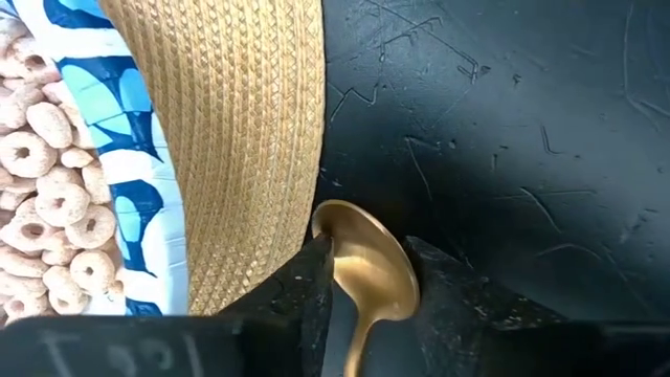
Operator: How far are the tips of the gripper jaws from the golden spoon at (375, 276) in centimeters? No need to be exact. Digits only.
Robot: 1
